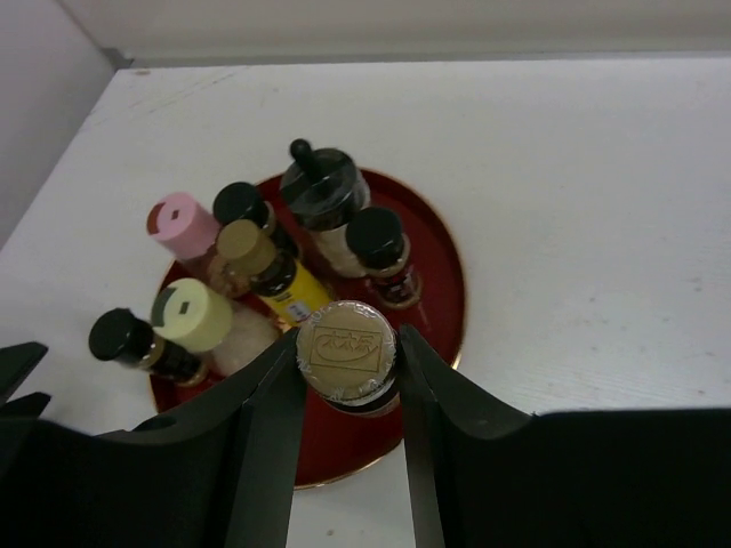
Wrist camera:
point (x=699, y=235) camera range:
35.7 cm
point (x=18, y=222) depth:
64.3 cm
viewer distance to point (x=491, y=343):
36.4 cm
distance from camera to point (x=110, y=89):
67.5 cm
depth at point (x=238, y=505):
7.0 cm
